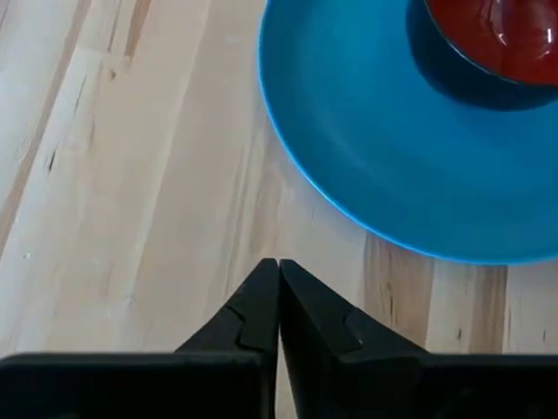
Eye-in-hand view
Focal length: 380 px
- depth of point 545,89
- About 19.1 cm.
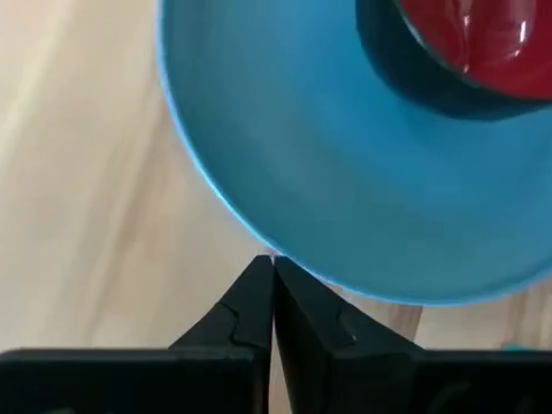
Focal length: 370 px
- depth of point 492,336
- About 20.3 cm.
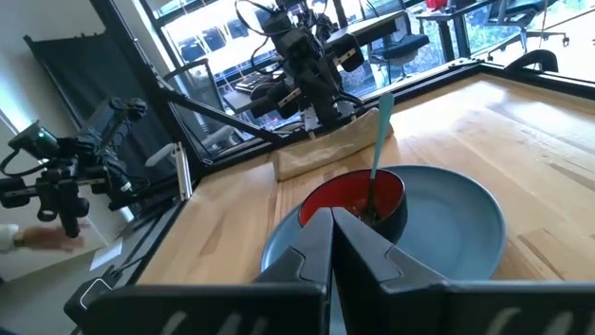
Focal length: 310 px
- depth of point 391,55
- About 309.8 cm.
